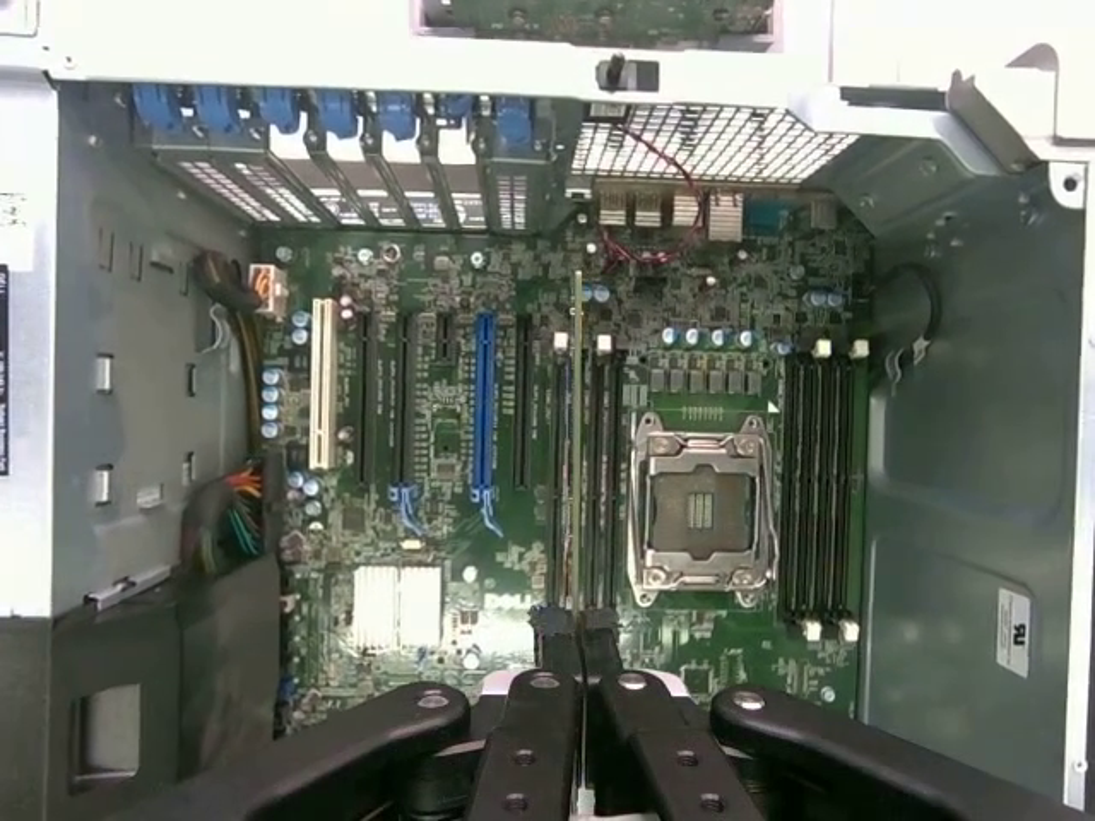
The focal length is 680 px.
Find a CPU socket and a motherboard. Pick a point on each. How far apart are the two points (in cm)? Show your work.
CPU socket: pixel (702, 529), depth ≈ 35.8 cm
Motherboard: pixel (438, 368), depth ≈ 35.3 cm
Gap across the image ≈ 16.3 cm
Depth gap = 35.8 − 35.3 = 0.5 cm
Straight-line distance = √(gap across the image² + depth gap²) = √(16.3² + 0.5²) = 16.3 cm
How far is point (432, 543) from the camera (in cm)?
35.4
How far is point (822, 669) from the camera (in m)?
0.36
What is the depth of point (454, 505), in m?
0.35
